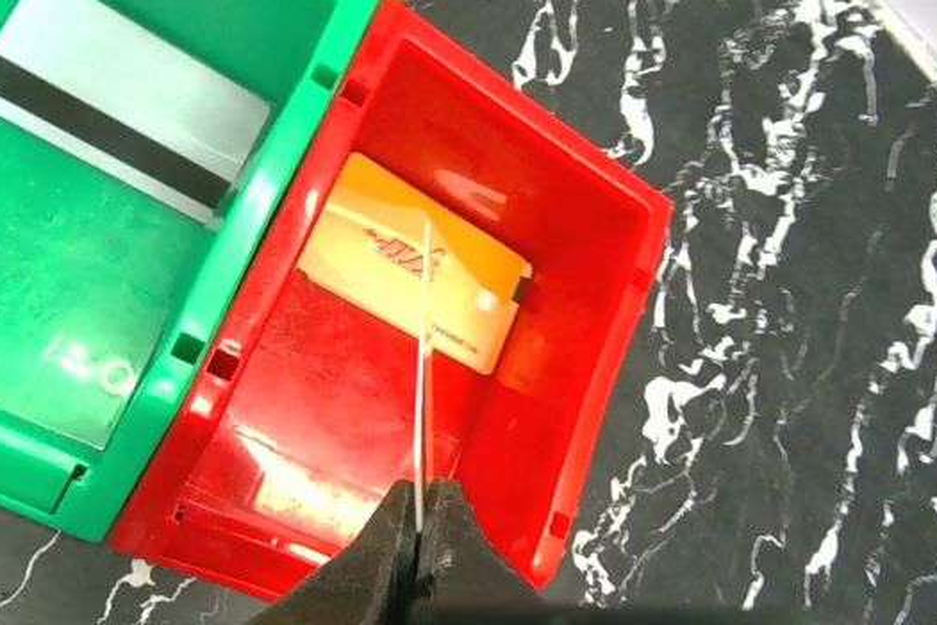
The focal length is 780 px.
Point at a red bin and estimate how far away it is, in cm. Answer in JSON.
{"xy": [281, 459], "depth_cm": 28.4}
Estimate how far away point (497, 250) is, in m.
0.327
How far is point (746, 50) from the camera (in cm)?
40.4
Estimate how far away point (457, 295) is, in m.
0.317
